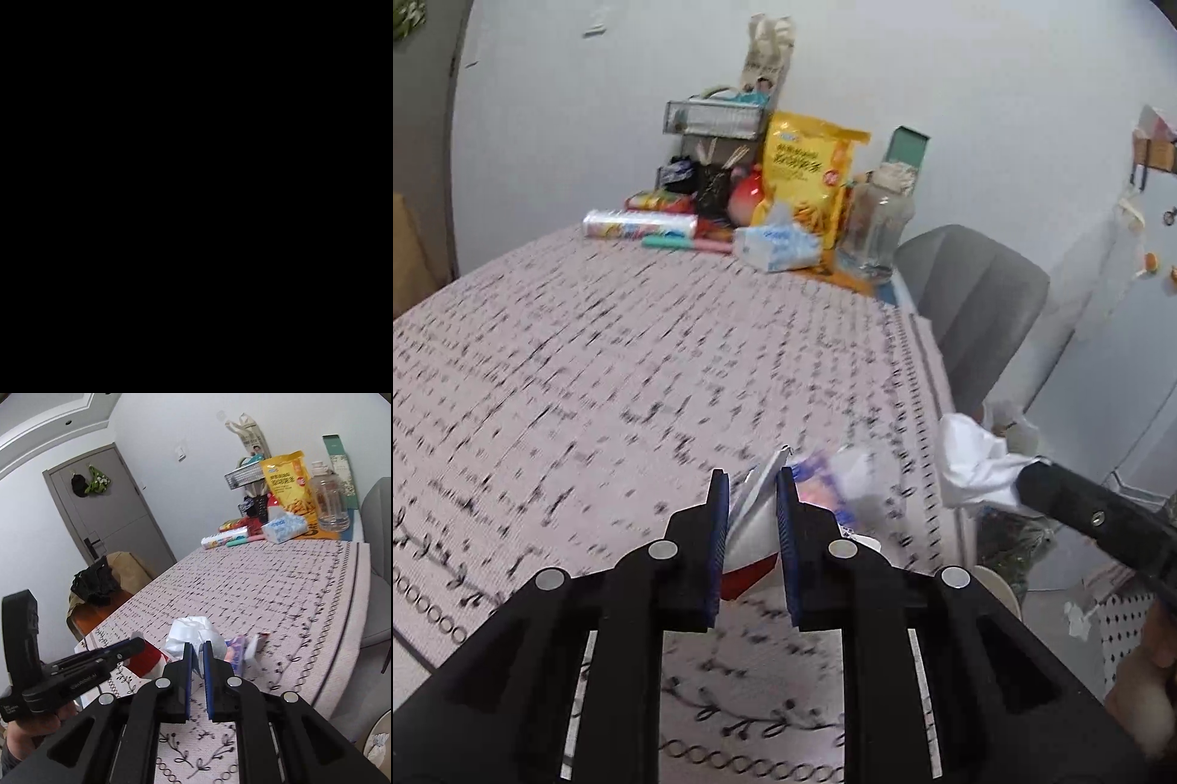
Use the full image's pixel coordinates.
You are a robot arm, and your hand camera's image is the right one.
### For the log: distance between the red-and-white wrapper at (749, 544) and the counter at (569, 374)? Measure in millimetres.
256

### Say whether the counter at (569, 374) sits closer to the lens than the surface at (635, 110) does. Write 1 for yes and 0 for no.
1

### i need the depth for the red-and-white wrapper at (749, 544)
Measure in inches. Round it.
5

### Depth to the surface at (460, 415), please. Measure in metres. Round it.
0.21

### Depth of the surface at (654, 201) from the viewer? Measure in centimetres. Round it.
58

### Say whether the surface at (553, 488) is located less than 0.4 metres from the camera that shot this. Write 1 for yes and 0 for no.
1

